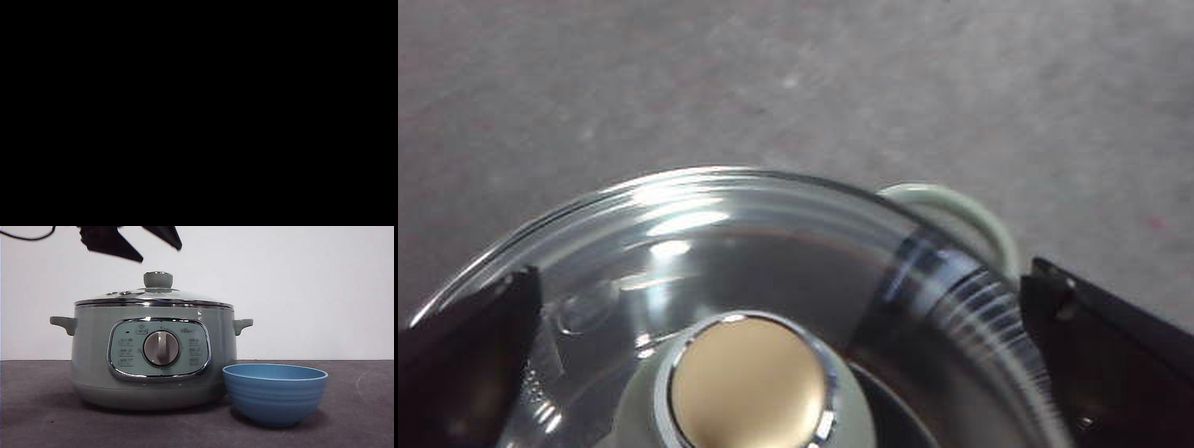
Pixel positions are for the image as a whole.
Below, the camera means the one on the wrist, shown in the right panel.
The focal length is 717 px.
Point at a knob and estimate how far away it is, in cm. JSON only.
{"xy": [750, 401], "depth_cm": 17.8}
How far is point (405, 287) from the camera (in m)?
0.404
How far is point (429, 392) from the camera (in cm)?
9.6
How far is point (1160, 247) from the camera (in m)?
0.459
